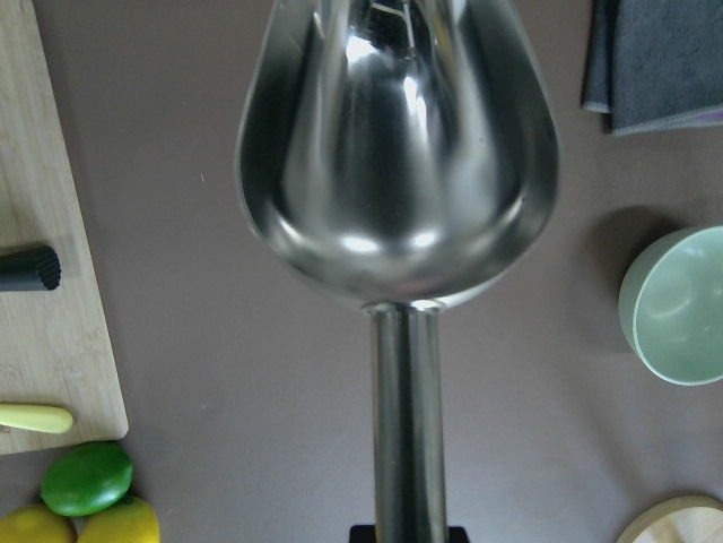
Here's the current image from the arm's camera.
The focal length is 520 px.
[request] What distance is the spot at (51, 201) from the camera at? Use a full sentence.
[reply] From the viewpoint of this photo, the spot at (51, 201) is 37.0 centimetres away.
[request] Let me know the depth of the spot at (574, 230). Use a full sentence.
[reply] The z-distance from the camera to the spot at (574, 230) is 44.6 centimetres.
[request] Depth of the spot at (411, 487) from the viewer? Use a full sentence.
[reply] Relative to the camera, the spot at (411, 487) sits at a depth of 9.9 centimetres.
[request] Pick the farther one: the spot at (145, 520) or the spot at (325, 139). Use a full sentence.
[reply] Measured from the camera, the farther of the spot at (145, 520) and the spot at (325, 139) is the spot at (145, 520).
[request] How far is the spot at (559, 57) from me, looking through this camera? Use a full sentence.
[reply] The spot at (559, 57) sits 40.6 centimetres from the camera.
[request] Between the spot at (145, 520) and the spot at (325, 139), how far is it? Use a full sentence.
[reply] The straight-line distance between the spot at (325, 139) and the spot at (145, 520) is 42.7 centimetres.
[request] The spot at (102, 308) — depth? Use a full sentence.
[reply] The depth of the spot at (102, 308) is 40.7 centimetres.
